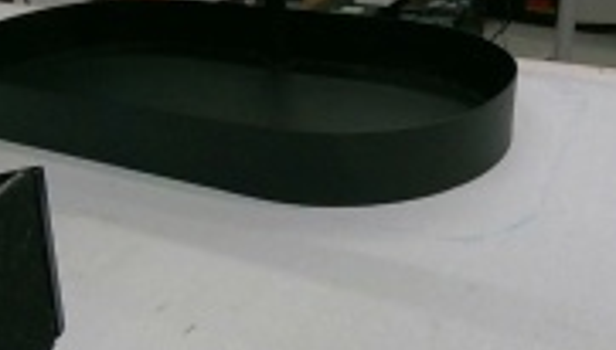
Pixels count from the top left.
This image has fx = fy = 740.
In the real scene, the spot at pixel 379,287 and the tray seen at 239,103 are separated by 7.0 in, point to point.
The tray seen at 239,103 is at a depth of 15.3 in.
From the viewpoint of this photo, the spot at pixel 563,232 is 10.5 in away.
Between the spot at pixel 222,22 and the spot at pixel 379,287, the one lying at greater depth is the spot at pixel 222,22.
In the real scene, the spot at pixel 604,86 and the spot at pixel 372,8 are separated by 54.9 in, point to point.
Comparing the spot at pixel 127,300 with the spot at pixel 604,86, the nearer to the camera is the spot at pixel 127,300.
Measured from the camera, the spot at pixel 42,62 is 17.5 in away.
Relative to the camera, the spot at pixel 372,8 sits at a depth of 68.7 in.
